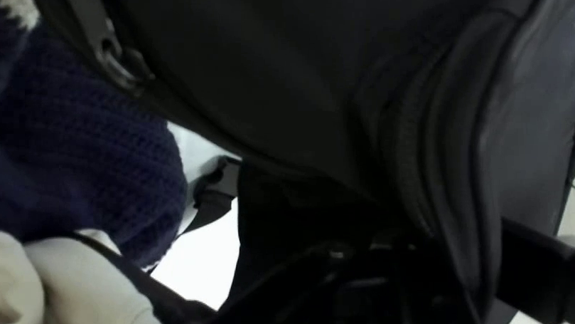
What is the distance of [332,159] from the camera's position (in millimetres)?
139

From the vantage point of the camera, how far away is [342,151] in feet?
0.455

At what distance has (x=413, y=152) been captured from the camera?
120 millimetres

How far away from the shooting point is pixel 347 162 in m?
0.139

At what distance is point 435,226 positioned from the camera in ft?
0.388

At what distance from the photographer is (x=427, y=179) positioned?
118 millimetres

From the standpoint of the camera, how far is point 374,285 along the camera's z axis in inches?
4.54

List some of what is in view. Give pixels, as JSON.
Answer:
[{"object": "black bag", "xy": [314, 49]}]
